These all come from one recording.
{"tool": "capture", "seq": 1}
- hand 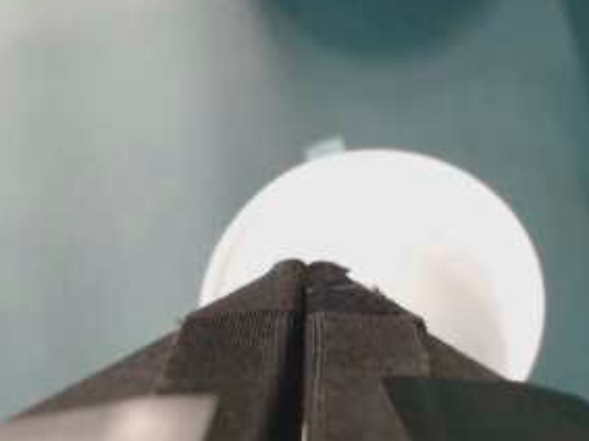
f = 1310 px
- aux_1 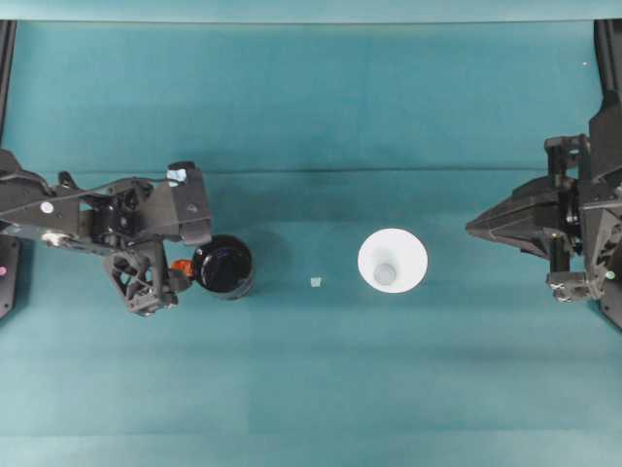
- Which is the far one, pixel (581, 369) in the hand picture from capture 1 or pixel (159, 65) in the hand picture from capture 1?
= pixel (159, 65) in the hand picture from capture 1
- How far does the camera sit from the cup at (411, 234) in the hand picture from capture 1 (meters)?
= 0.33
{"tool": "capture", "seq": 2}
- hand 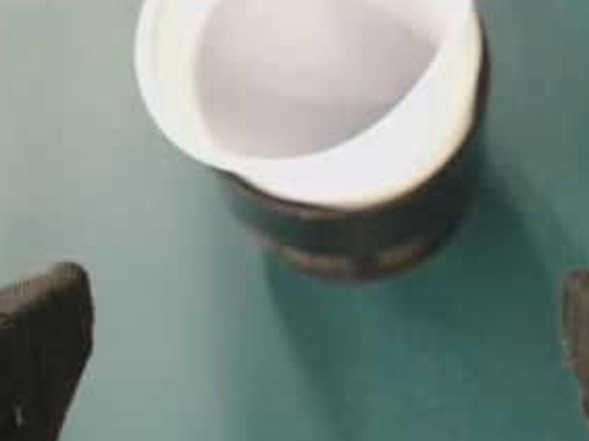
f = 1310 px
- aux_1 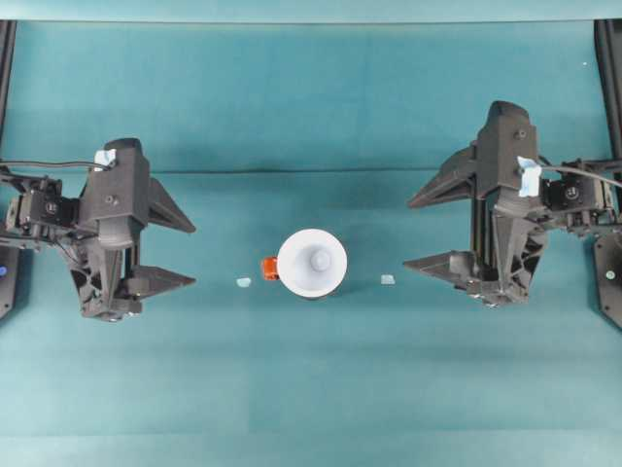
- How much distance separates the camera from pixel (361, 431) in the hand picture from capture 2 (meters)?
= 0.34
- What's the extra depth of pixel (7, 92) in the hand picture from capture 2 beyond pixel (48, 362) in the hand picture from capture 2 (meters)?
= 0.27
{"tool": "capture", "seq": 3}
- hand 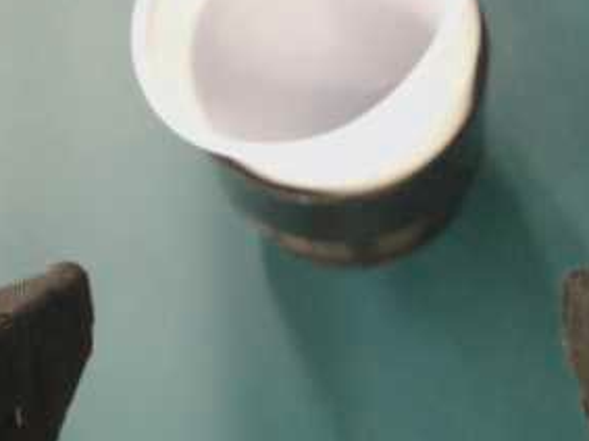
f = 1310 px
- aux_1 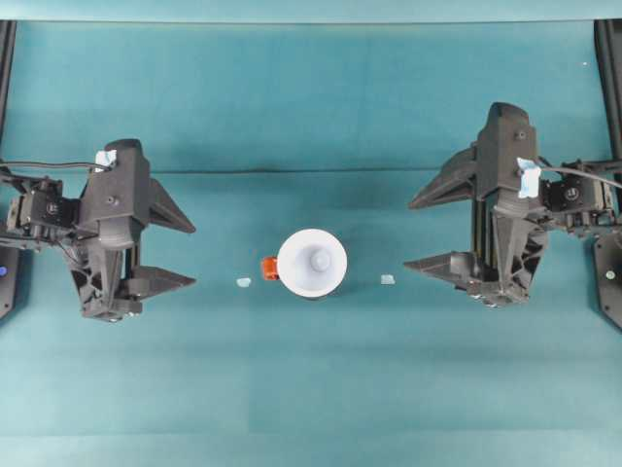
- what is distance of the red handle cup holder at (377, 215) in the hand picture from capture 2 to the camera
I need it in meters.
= 0.30
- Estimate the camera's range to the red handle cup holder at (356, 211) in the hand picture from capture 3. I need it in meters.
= 0.30
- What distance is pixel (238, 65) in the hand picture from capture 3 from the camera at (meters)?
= 0.31
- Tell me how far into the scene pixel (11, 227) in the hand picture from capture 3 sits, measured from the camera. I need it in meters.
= 0.36
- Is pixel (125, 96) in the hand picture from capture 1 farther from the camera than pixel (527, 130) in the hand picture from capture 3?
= yes
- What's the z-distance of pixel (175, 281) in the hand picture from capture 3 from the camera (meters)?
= 0.35
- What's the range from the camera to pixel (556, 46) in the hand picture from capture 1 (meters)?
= 0.40
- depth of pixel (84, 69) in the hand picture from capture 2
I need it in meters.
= 0.38
